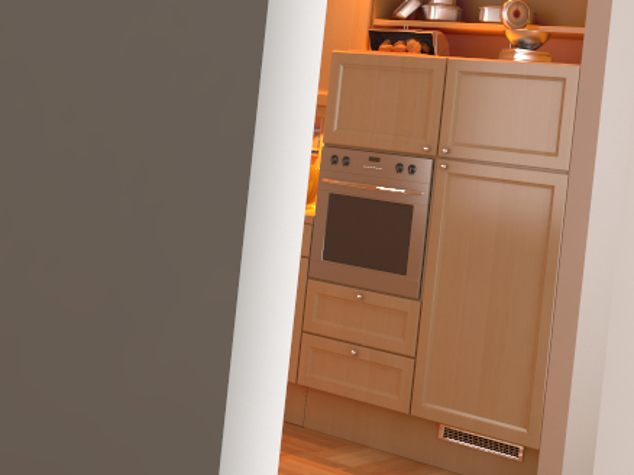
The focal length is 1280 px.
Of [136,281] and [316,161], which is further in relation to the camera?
[316,161]

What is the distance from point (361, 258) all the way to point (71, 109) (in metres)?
4.12

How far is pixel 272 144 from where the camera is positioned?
136cm

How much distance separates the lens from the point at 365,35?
5876mm

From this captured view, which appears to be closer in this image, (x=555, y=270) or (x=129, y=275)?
(x=129, y=275)

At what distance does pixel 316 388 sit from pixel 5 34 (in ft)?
14.0

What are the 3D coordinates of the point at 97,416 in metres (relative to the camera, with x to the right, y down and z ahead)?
(-0.25, 0.20, 1.47)

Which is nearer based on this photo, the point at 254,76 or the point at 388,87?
the point at 254,76

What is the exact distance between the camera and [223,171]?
4.45 ft

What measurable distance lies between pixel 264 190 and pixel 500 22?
4406 mm

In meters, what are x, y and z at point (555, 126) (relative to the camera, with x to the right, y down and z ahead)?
(0.92, -0.43, 5.03)

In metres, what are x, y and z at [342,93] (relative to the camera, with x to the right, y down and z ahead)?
(0.11, -0.63, 5.64)

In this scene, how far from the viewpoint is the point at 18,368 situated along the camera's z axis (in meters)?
1.55

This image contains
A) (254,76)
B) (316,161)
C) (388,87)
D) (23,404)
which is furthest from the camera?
(316,161)

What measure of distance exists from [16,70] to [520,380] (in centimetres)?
384

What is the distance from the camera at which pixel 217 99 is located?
53.5 inches

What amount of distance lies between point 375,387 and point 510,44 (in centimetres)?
156

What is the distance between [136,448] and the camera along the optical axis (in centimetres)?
143

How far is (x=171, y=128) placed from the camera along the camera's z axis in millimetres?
1401

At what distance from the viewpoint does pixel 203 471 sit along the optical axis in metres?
1.37

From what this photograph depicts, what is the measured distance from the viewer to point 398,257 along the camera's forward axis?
5.47m

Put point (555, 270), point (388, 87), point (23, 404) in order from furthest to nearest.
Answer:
point (388, 87), point (555, 270), point (23, 404)

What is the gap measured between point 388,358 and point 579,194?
3.63 ft
